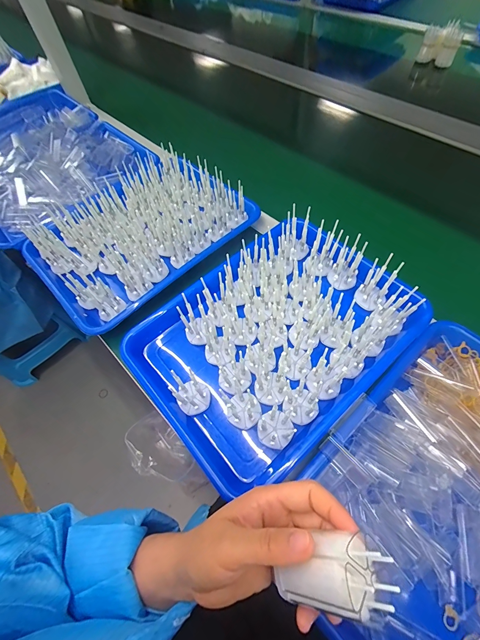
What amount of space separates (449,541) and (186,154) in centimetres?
59.0

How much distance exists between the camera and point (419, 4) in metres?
1.126

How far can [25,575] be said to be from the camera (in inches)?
9.51

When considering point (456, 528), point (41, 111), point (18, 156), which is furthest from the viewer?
point (41, 111)

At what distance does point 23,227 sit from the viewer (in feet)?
1.762

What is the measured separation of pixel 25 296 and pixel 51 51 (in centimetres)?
73.2

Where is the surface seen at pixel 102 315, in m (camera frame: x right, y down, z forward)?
(-0.193, -0.006, 0.409)

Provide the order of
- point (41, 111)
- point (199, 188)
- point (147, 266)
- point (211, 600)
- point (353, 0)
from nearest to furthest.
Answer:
1. point (211, 600)
2. point (147, 266)
3. point (199, 188)
4. point (41, 111)
5. point (353, 0)

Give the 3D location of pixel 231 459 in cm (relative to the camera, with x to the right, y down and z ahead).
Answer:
(-0.9, 15.2, 31.5)

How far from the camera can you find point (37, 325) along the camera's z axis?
1052 mm

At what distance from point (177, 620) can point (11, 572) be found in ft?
0.480

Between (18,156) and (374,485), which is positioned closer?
(374,485)

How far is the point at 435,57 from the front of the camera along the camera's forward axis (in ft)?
2.525

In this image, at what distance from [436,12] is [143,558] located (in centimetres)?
190.0

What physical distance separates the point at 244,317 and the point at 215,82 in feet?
4.545

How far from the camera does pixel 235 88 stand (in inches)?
50.41

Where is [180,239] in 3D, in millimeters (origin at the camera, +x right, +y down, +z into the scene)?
(-92, -124, 447)

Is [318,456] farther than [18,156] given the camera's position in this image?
No

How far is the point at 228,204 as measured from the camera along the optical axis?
470 millimetres

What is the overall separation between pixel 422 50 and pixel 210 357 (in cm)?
101.1

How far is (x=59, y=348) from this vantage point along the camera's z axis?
1236 millimetres

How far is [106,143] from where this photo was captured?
60.0 centimetres

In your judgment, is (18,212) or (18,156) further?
(18,156)
